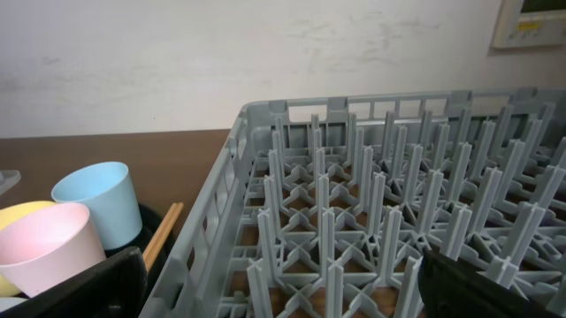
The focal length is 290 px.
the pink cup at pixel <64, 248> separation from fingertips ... 233mm
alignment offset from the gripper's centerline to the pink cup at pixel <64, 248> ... 181mm left; 96mm down
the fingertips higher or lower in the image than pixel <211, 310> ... higher
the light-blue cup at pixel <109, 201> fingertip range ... 280mm
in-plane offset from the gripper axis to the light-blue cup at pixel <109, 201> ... 185mm left; 99mm down
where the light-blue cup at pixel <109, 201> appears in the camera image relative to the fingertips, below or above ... above
